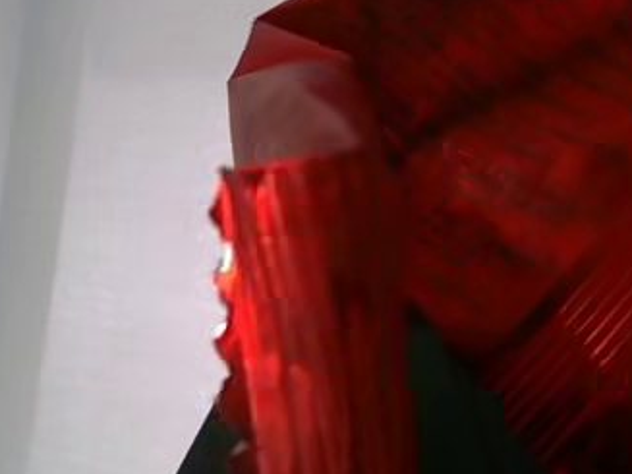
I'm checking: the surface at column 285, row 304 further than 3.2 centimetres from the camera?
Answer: yes
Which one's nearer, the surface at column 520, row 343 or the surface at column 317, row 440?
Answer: the surface at column 317, row 440
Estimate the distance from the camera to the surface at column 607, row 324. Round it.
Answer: approximately 10 centimetres
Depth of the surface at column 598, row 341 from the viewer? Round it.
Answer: approximately 10 centimetres
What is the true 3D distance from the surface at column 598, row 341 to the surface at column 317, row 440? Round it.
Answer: approximately 5 centimetres
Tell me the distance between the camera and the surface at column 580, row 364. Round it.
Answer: approximately 10 centimetres
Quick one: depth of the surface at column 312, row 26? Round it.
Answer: approximately 11 centimetres
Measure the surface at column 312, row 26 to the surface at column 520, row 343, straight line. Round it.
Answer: approximately 5 centimetres
